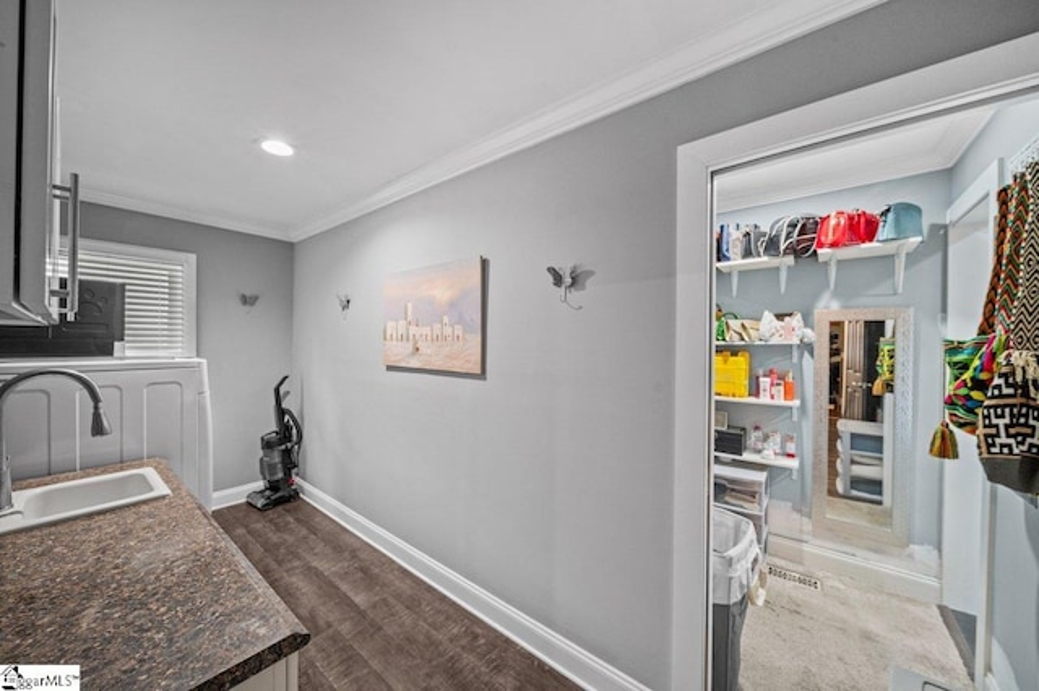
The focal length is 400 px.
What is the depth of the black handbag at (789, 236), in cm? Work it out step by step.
Endpoints: (761, 239), (816, 239)
Actual size ≈ 35.9 cm
Size in the image = 816 − 761 = 55 px
Depth = focal length × actual size ÷ size in the image = 400 × 35.9 ÷ 55 = 261.1 cm
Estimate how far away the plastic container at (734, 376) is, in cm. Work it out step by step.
Endpoints: (731, 351), (731, 397)
Actual size ≈ 34.3 cm
Size in the image = 397 − 351 = 46 px
Depth = focal length × actual size ÷ size in the image = 400 × 34.3 ÷ 46 = 298.3 cm
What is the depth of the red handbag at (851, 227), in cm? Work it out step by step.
Endpoints: (816, 231), (879, 224)
Actual size ≈ 38.0 cm
Size in the image = √((879 − 816)² + (231 − 224)²) = 63 px
Depth = focal length × actual size ÷ size in the image = 400 × 38.0 ÷ 63 = 241.3 cm
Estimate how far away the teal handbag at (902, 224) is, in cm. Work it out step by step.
Endpoints: (879, 222), (923, 221)
Actual size ≈ 24.9 cm
Size in the image = √((923 − 879)² + (222 − 221)²) = 44 px
Depth = focal length × actual size ÷ size in the image = 400 × 24.9 ÷ 44 = 226.4 cm
